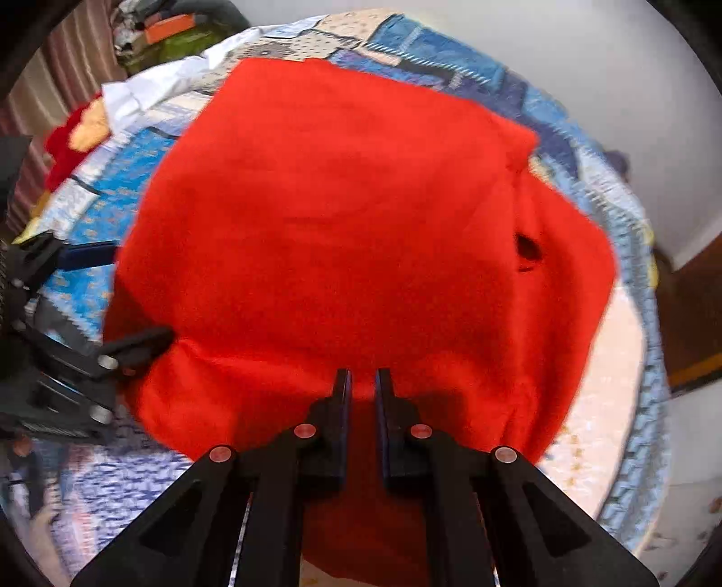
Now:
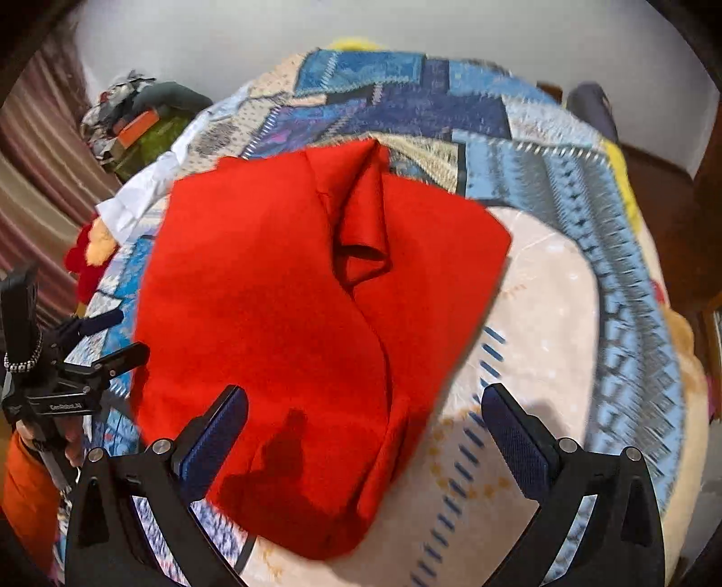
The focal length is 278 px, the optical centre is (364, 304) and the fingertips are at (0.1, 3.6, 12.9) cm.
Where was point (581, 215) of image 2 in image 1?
[629, 275]
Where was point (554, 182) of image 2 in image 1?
[612, 238]
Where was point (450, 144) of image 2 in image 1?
[542, 164]
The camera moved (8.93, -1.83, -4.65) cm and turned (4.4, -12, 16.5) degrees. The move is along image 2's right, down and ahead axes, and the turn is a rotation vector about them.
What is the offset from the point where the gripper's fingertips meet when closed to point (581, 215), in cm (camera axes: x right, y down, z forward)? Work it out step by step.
Same point in image 1: (629, 275)
Lens distortion: too large to triangulate
Depth by eye: about 17.3 cm
Right of the camera: about 18.5 cm
Down from the camera: about -7.6 cm
From the fingertips = (right, down, depth) - fingertips = (18.5, -7.6, 17.3) - (0.1, 3.6, 12.9) = (18.4, -11.2, 4.4) cm
If I closed now, would that point be between the fingertips? no
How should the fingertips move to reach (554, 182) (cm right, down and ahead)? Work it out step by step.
Same point in image 1: (612, 238)
Lens distortion: too large to triangulate
Depth by eye: about 19.3 cm
Right of the camera: about 17.6 cm
Down from the camera: about -11.3 cm
From the fingertips = (right, down, depth) - fingertips = (17.6, -11.3, 19.3) - (0.1, 3.6, 12.9) = (17.5, -14.9, 6.4) cm
If I closed now, would that point be between the fingertips? no
